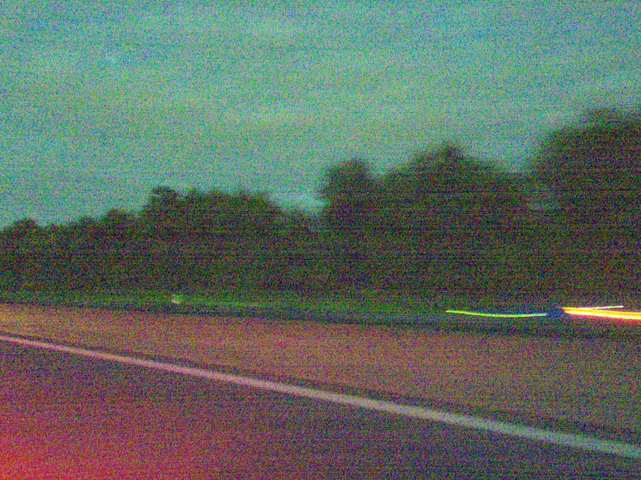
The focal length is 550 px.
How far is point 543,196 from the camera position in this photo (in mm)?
29507

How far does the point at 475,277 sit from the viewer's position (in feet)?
105

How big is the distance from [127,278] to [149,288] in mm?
4717

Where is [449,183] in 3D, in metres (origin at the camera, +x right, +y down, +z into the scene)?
(7.94, -3.40, 33.73)

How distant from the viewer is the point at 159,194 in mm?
59355

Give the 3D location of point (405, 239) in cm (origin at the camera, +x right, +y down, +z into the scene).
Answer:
(552, -4, 3562)

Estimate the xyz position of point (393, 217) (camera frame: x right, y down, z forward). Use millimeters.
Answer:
(4947, -1432, 37132)

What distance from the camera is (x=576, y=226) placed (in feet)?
102

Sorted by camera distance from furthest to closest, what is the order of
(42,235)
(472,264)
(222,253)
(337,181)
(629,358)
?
(42,235) > (222,253) > (337,181) > (472,264) > (629,358)

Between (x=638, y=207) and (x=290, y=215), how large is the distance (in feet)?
84.4

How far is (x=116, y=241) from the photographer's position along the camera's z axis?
6288cm

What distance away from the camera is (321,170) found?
39.8 metres

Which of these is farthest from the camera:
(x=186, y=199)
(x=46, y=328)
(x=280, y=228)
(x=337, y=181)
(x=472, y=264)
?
(x=186, y=199)

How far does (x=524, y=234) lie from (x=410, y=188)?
24.9 ft

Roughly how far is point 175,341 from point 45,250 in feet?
244

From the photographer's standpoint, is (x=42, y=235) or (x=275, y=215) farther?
(x=42, y=235)

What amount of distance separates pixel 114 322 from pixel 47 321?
3.60 m

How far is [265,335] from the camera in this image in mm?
8569

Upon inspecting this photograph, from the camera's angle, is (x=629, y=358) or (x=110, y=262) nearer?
(x=629, y=358)

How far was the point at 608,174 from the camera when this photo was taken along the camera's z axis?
28495mm

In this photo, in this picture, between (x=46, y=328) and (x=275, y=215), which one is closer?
(x=46, y=328)

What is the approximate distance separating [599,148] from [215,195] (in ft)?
113

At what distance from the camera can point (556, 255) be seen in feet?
96.2
